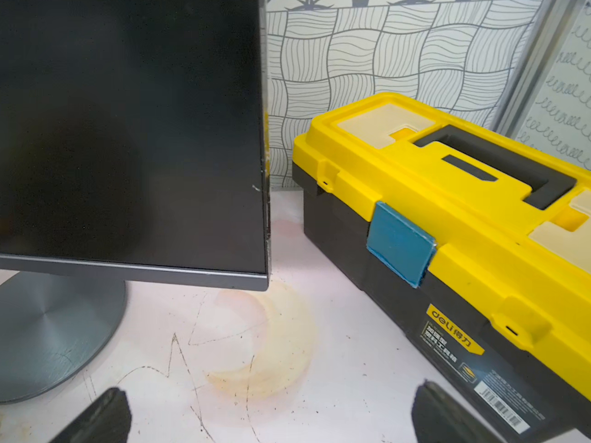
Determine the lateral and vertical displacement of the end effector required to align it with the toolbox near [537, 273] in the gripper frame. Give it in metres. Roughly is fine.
right: 0.18 m, down: 0.03 m
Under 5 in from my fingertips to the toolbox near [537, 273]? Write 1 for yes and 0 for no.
0
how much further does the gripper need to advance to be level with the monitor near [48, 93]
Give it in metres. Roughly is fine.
roughly 0.09 m
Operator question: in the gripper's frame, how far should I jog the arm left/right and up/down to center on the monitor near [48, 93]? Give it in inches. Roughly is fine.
left: 4 in, up: 3 in
